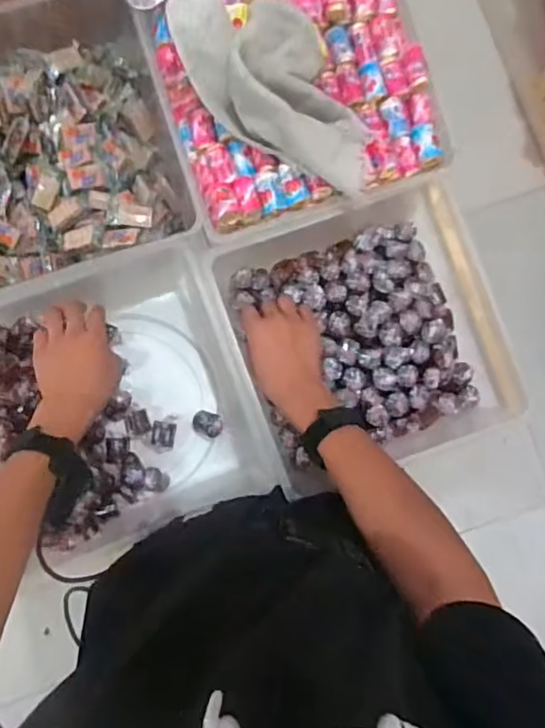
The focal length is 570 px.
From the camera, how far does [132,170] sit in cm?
67.2

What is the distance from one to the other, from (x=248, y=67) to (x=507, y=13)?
3.490ft

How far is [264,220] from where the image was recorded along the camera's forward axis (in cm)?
61.3

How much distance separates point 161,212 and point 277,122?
185 millimetres

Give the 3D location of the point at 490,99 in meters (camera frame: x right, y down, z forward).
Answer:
(0.543, -0.658, 1.417)

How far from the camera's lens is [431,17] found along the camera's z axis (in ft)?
4.710

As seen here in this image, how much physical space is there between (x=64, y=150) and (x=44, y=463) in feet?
1.261

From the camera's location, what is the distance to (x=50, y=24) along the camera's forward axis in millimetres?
669

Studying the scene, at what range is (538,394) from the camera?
5.403 ft

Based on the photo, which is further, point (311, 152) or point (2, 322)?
point (2, 322)

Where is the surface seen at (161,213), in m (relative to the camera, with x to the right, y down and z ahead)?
(-0.130, -0.176, 0.668)

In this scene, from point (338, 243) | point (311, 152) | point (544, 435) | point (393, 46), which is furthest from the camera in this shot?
point (544, 435)

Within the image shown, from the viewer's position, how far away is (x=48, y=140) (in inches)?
26.25

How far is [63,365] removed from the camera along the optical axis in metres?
0.581

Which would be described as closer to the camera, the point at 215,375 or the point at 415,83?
the point at 415,83

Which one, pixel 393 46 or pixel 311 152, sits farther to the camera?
pixel 393 46

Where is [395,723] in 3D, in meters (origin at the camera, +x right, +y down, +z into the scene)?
(0.055, 0.160, 0.254)

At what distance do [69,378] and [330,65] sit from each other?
0.435 m

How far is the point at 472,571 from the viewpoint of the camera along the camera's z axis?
1.334ft

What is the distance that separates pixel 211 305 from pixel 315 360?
0.128 meters

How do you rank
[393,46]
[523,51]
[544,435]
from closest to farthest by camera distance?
1. [393,46]
2. [523,51]
3. [544,435]

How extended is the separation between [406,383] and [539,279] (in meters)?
1.023

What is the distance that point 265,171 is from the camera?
1.987ft
